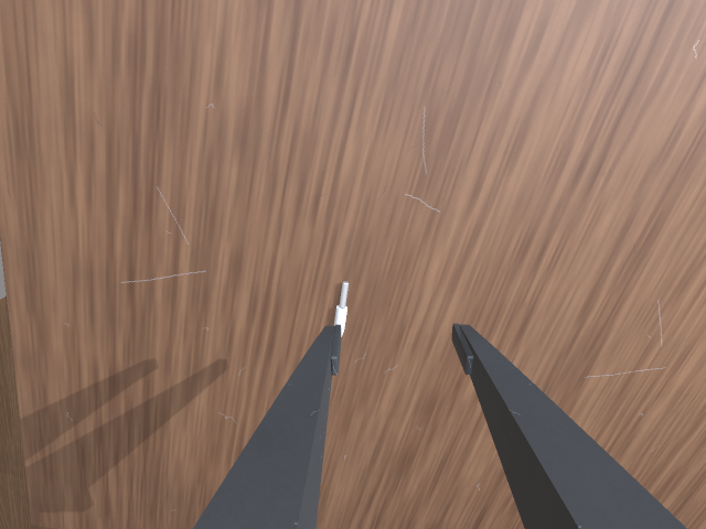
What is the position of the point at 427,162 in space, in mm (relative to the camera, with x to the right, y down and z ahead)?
(42, -58, 211)

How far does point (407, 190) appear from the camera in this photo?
0.712 feet

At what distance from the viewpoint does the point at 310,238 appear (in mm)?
227

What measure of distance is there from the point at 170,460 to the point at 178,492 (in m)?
0.035

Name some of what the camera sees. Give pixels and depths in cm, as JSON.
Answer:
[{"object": "plug", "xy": [342, 308], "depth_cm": 23.8}]

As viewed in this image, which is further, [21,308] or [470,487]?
[470,487]

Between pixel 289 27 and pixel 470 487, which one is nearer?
pixel 289 27

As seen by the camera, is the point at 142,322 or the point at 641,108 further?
the point at 142,322

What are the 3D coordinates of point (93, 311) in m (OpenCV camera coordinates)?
(-0.171, 0.031, 0.245)

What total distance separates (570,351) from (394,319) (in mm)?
126

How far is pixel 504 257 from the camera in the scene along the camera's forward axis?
0.762 ft

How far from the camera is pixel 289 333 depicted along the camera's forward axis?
0.251 m

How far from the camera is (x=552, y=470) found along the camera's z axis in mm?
66

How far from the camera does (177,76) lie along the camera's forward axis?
0.641 feet

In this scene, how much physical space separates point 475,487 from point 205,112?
337 millimetres

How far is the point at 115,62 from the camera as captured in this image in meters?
0.193

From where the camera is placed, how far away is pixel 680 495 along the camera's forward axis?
0.308 m

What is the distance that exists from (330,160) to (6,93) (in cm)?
17.6
